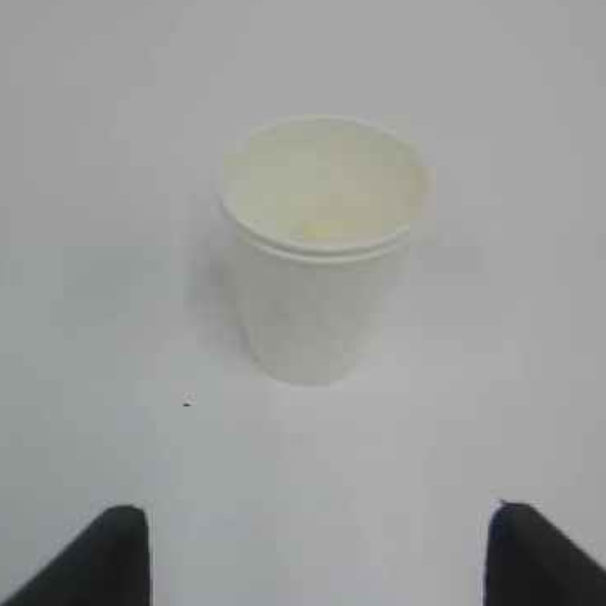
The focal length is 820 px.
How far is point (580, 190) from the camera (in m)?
0.422
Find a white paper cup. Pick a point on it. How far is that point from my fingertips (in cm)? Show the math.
Where the fingertips would meet: pixel (318, 568), depth ≈ 12.0 cm
White paper cup: pixel (323, 192), depth ≈ 32.0 cm
Forward = object depth - fingertip depth = 32.0 - 12.0 = 20.0 cm
Right of the fingertips ≈ 0.6 cm
Down from the fingertips ≈ -9.5 cm
Straight-line distance = √(forward² + right² + down²) = √(20.0² + 0.6² + (-9.5)²) = 22.1 cm
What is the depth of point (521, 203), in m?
0.414
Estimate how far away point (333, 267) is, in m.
0.268
